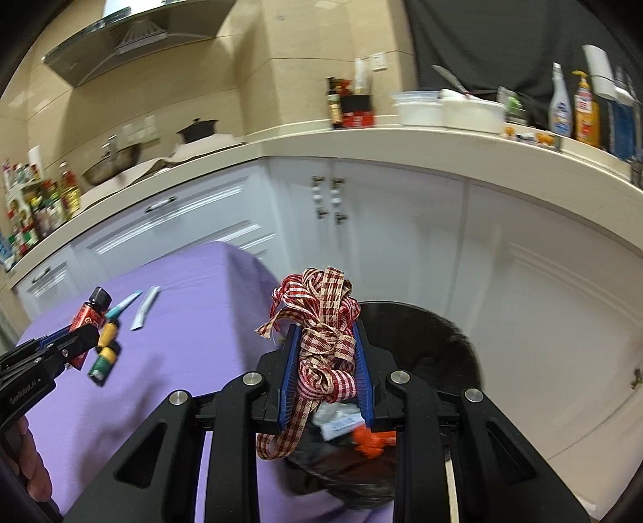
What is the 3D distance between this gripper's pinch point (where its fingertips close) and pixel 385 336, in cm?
28.3

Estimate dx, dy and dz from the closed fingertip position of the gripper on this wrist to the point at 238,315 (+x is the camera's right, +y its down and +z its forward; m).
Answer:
(-0.115, 0.021, 0.177)

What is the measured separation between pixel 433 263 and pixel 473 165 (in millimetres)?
213

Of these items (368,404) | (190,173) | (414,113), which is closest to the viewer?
(368,404)

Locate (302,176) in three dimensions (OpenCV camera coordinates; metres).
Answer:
(-0.069, -0.281, 0.695)

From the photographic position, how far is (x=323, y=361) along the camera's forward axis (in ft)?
0.34

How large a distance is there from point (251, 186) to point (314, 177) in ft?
1.23

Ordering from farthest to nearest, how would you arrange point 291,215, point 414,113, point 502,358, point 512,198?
point 291,215, point 414,113, point 502,358, point 512,198

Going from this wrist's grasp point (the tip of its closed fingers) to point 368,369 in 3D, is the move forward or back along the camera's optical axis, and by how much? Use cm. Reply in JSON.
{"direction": "back", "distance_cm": 4.6}

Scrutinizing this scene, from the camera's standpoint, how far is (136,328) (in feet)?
0.91

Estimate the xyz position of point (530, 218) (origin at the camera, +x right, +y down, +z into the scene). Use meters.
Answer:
(0.271, -0.070, 0.237)

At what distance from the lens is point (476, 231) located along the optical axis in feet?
1.08

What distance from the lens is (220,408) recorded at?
0.199 ft

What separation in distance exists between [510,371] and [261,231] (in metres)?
0.94

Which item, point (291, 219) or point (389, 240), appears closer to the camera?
point (389, 240)

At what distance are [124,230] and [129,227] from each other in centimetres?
2.2

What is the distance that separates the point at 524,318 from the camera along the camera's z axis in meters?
0.29

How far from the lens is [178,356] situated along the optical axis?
0.768 ft

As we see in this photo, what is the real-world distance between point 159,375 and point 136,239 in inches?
27.76

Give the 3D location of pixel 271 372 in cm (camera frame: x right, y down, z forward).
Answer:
(-1.9, 3.6, 8.2)

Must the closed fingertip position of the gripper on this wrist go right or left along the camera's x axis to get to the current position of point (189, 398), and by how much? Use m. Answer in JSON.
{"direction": "left", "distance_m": 0.045}

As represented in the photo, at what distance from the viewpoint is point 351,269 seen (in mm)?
695

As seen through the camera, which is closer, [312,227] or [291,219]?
[312,227]

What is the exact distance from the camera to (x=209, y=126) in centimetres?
87.7

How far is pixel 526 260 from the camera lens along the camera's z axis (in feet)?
0.87

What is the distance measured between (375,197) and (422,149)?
184 mm

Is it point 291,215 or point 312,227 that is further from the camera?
point 291,215
